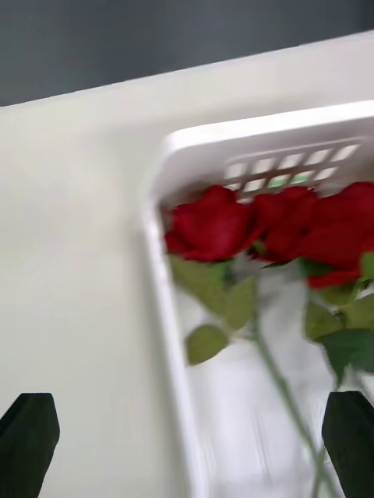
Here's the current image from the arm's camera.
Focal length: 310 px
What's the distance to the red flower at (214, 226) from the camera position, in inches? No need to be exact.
The camera sees the red flower at (214, 226) at a depth of 10 in.

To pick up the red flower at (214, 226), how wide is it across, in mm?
The red flower at (214, 226) is approximately 58 mm in width.

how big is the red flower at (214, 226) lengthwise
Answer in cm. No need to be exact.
The overall length of the red flower at (214, 226) works out to 8 cm.

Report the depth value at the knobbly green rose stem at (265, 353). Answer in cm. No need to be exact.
The depth of the knobbly green rose stem at (265, 353) is 30 cm.

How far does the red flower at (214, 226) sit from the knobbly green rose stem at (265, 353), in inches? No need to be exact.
The segment joining the knobbly green rose stem at (265, 353) and the red flower at (214, 226) has a length of 6 in.

